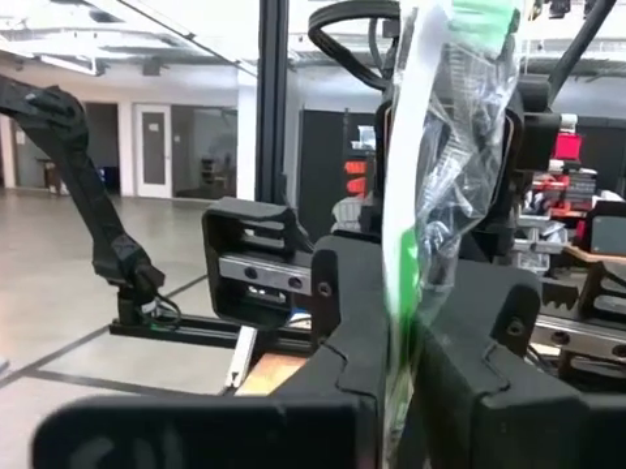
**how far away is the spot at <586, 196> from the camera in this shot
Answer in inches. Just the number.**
81.4

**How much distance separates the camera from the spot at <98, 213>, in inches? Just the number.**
27.5

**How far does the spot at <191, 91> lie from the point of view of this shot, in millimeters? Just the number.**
5109

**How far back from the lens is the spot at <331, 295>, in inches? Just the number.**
6.1

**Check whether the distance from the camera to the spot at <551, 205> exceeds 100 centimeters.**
yes

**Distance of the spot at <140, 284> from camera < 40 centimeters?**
no

